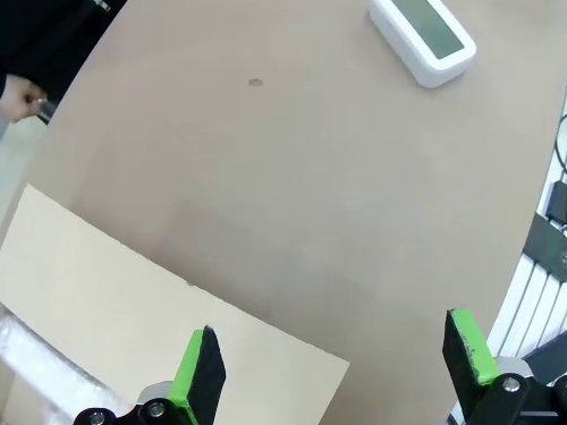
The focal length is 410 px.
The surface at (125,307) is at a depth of 322 millimetres.
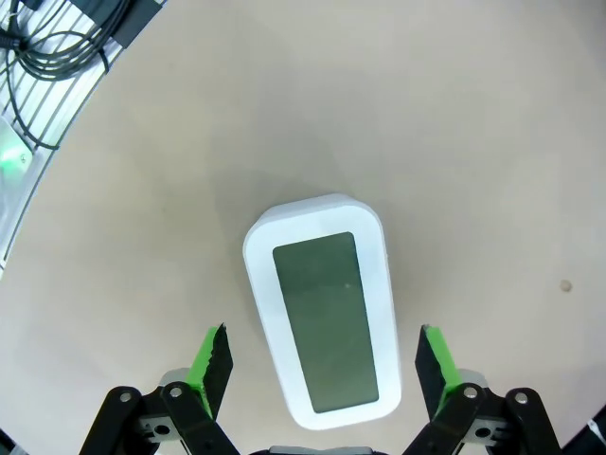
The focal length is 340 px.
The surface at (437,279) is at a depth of 221 millimetres.
